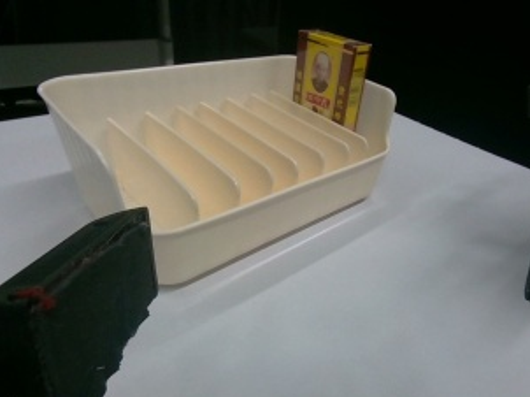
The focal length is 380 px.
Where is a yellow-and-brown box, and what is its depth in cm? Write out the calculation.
Position in the image: (332, 55)
Endpoints: (320, 114), (336, 34)
Span in pixels = sqrt((336 - 320)^2 + (114 - 34)^2) = 82 px
Real span: about 6.5 cm
Depth = focal length * real span / span in pixels = 380 * 6.5 / 82 = 30.1 cm
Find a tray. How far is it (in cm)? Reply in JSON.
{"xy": [211, 134], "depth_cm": 28.2}
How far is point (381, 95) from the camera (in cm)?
32.6
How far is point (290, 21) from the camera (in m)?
1.406
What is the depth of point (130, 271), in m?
0.076
